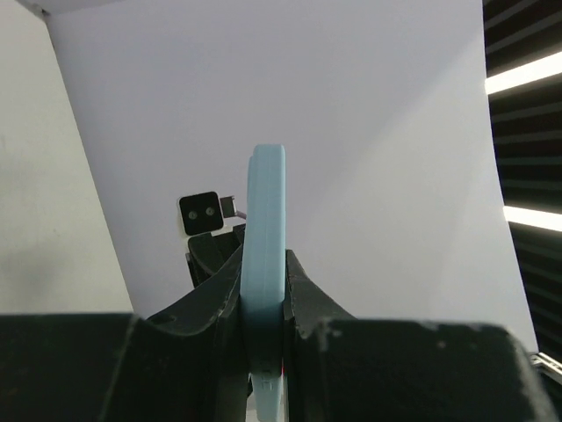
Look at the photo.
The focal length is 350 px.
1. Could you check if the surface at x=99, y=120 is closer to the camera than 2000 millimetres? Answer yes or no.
Yes
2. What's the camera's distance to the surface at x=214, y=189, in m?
Roughly 0.769 metres
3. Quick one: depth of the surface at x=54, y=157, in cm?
Roughly 55.8 centimetres
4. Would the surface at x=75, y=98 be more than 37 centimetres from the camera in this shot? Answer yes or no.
Yes
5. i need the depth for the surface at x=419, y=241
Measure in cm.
Roughly 84.9 centimetres
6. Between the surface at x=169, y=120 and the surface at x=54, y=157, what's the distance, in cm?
Roughly 25.2 centimetres
